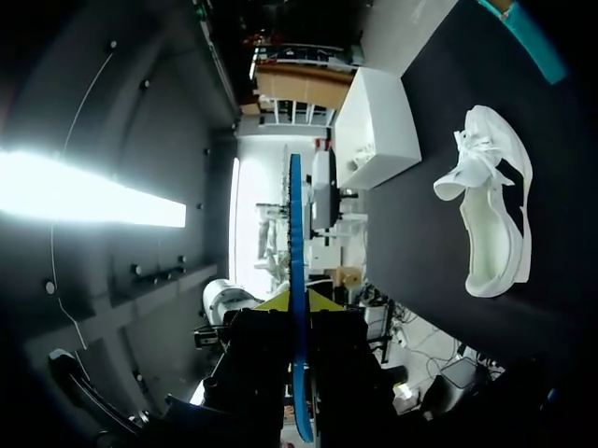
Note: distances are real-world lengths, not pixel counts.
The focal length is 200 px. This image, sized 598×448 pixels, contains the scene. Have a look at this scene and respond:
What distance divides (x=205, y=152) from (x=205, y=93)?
1622mm

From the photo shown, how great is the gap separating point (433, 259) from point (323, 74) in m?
3.43

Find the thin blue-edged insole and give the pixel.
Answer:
[294,232]

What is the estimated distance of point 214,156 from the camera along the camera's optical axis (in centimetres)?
482.6

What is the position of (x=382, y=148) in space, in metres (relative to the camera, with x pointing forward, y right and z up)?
(0.412, 0.191, 0.167)

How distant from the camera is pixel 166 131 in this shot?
2.68 meters

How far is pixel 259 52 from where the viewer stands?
7.583ft

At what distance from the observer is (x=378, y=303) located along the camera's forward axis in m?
1.77

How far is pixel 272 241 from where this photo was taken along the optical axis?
2.49 meters

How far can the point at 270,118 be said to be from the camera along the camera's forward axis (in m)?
4.88

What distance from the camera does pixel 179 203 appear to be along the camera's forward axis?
215.5 cm

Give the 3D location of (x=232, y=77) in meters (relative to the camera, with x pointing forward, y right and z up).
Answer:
(3.519, -1.589, 3.339)

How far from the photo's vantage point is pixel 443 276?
0.34m

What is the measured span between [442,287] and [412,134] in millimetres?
385

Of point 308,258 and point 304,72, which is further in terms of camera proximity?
point 308,258

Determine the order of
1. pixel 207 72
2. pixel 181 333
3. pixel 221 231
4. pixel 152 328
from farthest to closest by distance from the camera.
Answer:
1. pixel 221 231
2. pixel 181 333
3. pixel 207 72
4. pixel 152 328

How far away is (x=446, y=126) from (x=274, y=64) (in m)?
3.29

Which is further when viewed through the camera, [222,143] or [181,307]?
[222,143]
